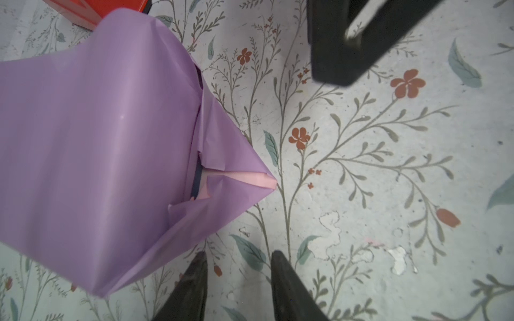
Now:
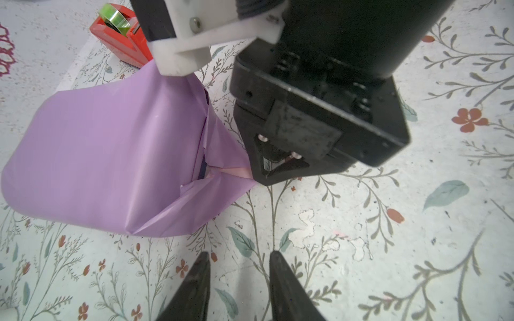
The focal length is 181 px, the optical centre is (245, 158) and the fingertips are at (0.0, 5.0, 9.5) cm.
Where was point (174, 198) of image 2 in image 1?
[161, 228]
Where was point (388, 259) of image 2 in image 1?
[438, 273]
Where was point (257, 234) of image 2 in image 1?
[269, 243]
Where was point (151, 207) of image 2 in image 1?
[128, 248]
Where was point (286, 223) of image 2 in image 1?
[303, 230]
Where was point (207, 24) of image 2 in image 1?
out of view
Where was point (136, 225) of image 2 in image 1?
[111, 279]
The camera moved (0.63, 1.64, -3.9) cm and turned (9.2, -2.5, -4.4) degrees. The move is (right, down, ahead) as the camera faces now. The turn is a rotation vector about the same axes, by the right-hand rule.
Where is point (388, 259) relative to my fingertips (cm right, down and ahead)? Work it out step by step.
Match in image 1: (438, 273)
Lens distortion: small
Without the rotation = (438, 273) rotated by (-9.2, 2.5, 4.4) degrees = (473, 346)
Disparity in y = 346 - 259 = 87 px
Pixels from centre = 346 - 158 = 188 px
Depth = (focal length × move down - pixels from centre × move ahead) / disparity = (181 × 1.64 - 188 × (-3.9)) / 87 = (296.84 - (-733.2)) / 87 = 1030.04 / 87 = 11.8 cm
Right of the camera ≈ 9.5 cm
Down from the camera ≈ 6.2 cm
Offset = (right, down, depth) - fingertips = (9.5, 6.2, 11.8) - (0.0, 5.0, 9.5) = (9.5, 1.2, 2.3) cm
If I closed now, would that point be between the fingertips? no
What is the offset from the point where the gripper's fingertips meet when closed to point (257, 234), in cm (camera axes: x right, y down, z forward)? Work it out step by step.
Match in image 1: (269, 243)
Lens distortion: small
Without the rotation = (269, 243) rotated by (-9.2, 2.5, 4.4) degrees = (271, 285)
Disparity in y = 285 - 234 = 51 px
Pixels from centre = 285 - 158 = 127 px
Depth = (focal length × move down - pixels from centre × move ahead) / disparity = (181 × 1.64 - 127 × (-3.9)) / 51 = (296.84 - (-495.3)) / 51 = 792.14 / 51 = 15.5 cm
Right of the camera ≈ 1.1 cm
Down from the camera ≈ 6.1 cm
Offset = (right, down, depth) - fingertips = (1.1, 6.1, 15.5) - (0.0, 5.0, 9.5) = (1.1, 1.1, 6.0) cm
If I closed now, would that point be between the fingertips? no
